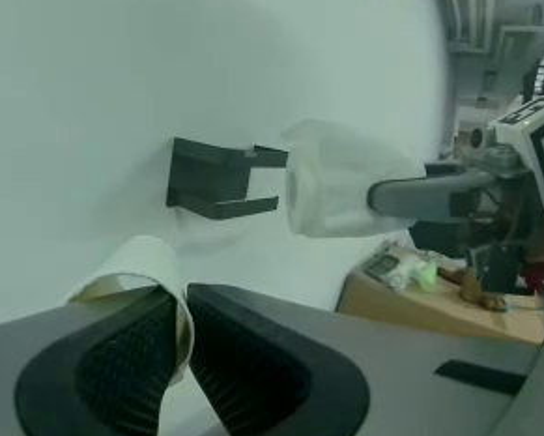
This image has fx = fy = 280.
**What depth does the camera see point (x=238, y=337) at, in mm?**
roughly 87 millimeters

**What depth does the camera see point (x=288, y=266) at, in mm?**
roughly 756 millimeters

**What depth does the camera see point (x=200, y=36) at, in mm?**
roughly 325 millimeters

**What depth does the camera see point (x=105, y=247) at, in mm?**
roughly 317 millimeters

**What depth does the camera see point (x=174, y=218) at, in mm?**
roughly 394 millimeters

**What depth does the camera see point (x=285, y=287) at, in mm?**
roughly 781 millimeters

